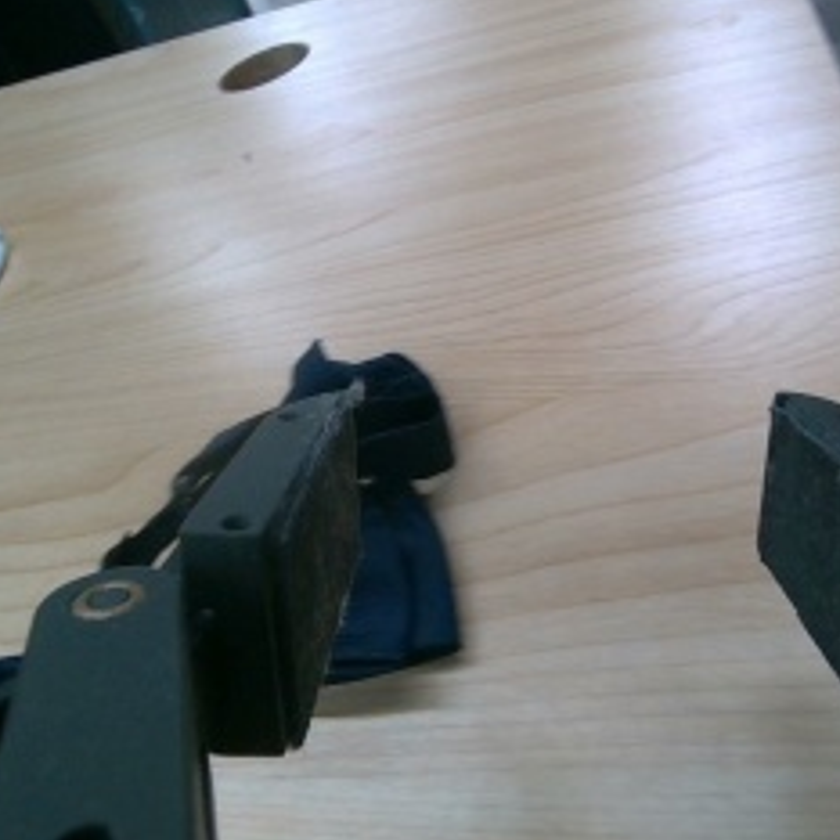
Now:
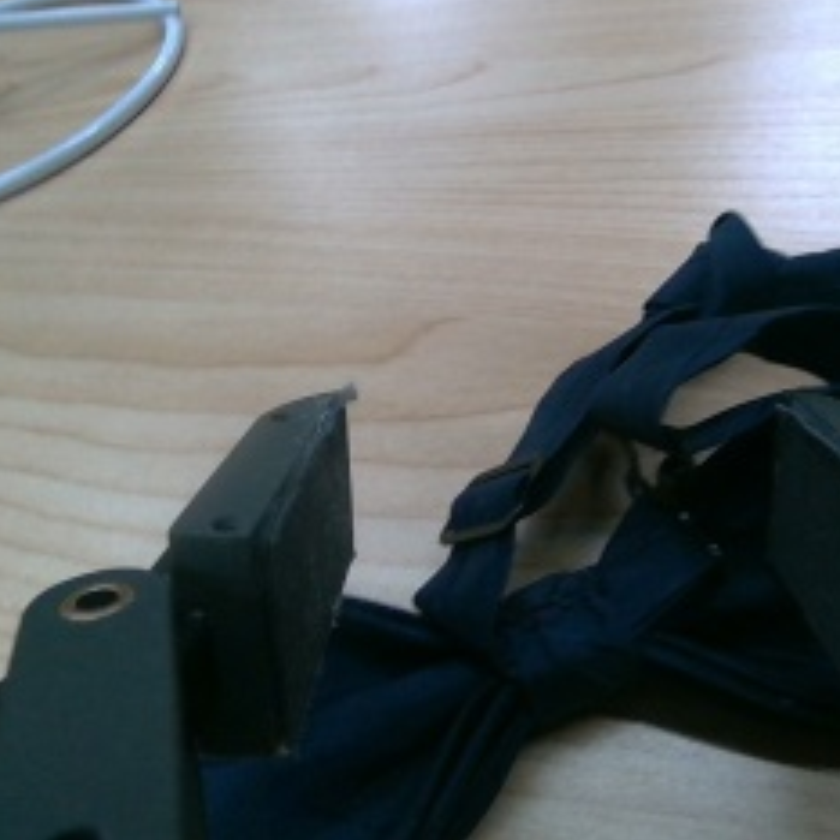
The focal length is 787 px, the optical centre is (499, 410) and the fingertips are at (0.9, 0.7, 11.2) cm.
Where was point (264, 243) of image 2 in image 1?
[40, 412]
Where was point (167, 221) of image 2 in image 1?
out of view
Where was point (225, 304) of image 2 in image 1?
[4, 464]
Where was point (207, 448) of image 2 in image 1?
out of view
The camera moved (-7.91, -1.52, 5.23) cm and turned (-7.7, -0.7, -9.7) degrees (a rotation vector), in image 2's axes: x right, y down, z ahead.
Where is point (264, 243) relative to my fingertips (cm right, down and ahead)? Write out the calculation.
In image 1: (40, 412)
Lens distortion: small
Corrected for the turn = (40, 412) rotated by (7.7, 0.7, 9.7) degrees = (61, 229)
Shift in x = 61 − 264 = -203 px
Pixels from centre = 61 − 499 = -438 px
Depth = (focal length × move right − pixels from centre × move ahead) / shift = (787 × (-7.91) − (-438) × 5.23) / (-203) = (-6225.17 − (-2290.74)) / (-203) = -3934.43 / (-203) = 19.4 cm
Right of the camera = (x − centre x) × depth / focal length = (264 − 499) × 19.4 / 787 = -5.8 cm
Down from the camera = (y − centre y) × depth / focal length = (243 − 410) × 19.4 / 787 = -4.1 cm
From the fingertips = (right, down, depth) − fingertips = (-5.8, -4.1, 19.4) − (0.9, 0.7, 11.2) = (-6.7, -4.8, 8.2) cm
Between the fingers? no
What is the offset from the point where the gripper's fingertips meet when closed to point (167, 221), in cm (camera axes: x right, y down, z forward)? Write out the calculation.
In image 1: out of view, so can't triangulate
Depth ≈ 20.0 cm
Right of the camera = (x − centre x) × depth / focal length = (167 − 499) × 20.0 / 787 = -8.4 cm
Down from the camera = (y − centre y) × depth / focal length = (221 − 410) × 20.0 / 787 = -4.8 cm
From the fingertips = (right, down, depth) − fingertips = (-8.4, -4.8, 20.0) − (0.9, 0.7, 11.2) = (-9.3, -5.5, 8.8) cm
Between the fingers? no
